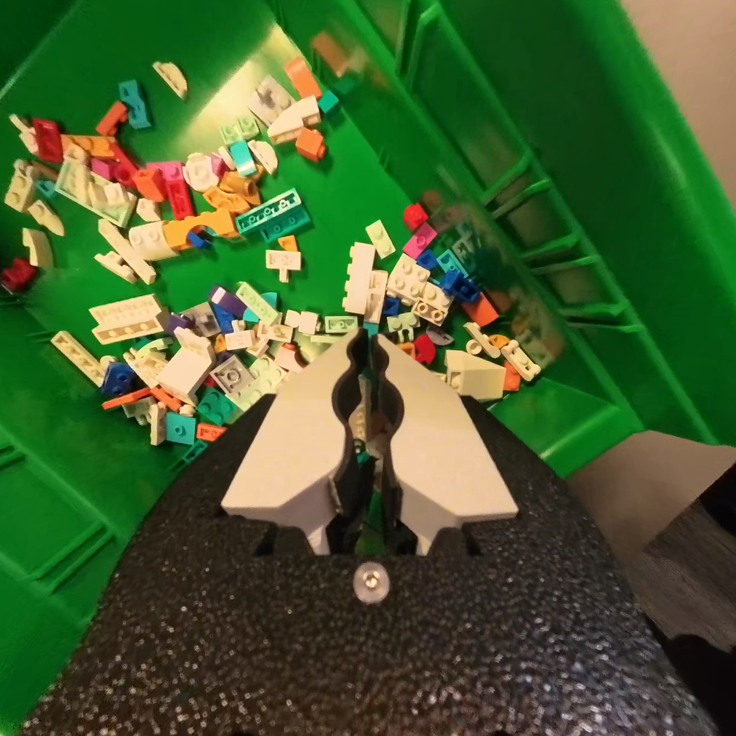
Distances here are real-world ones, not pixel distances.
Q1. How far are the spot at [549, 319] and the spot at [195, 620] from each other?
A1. around 0.131 meters

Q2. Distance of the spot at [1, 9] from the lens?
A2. around 0.120 meters

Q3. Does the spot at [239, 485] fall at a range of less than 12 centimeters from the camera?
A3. yes

